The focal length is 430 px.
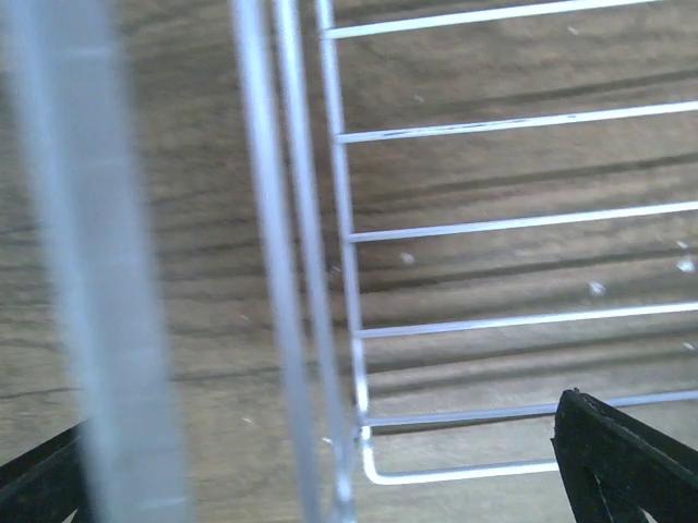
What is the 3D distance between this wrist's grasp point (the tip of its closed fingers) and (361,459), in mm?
74

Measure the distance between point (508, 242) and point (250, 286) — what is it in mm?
91

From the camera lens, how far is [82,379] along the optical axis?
0.151m

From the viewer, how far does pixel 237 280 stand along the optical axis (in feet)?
0.484

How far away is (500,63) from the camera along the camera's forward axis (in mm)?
139

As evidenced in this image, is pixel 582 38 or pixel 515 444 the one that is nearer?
pixel 582 38

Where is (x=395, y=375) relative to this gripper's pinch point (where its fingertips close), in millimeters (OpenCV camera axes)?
(14, 5, 59)

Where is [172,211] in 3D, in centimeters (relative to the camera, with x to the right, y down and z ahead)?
(-6.1, -1.8, 14.4)

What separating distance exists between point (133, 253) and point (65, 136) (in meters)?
0.043

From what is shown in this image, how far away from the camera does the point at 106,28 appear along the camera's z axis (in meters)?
0.135

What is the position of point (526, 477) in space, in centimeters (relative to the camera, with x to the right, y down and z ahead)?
(6.6, 8.1, 16.1)

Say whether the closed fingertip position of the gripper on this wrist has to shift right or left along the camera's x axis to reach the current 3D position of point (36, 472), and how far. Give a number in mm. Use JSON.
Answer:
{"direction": "left", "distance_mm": 46}

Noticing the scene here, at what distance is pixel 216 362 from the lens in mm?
152

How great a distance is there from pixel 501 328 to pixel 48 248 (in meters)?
0.160

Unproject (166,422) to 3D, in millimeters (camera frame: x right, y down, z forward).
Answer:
(-68, 57, 154)

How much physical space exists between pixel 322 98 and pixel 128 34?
6.5cm

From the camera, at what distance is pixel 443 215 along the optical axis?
146 millimetres

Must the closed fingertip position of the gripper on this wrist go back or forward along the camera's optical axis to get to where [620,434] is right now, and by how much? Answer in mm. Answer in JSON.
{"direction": "back", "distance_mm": 23}

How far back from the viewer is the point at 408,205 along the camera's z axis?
0.476ft

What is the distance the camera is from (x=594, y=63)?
0.140 meters

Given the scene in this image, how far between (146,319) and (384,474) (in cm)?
10.4

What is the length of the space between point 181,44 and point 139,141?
1.35 inches

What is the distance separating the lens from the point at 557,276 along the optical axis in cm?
15.0
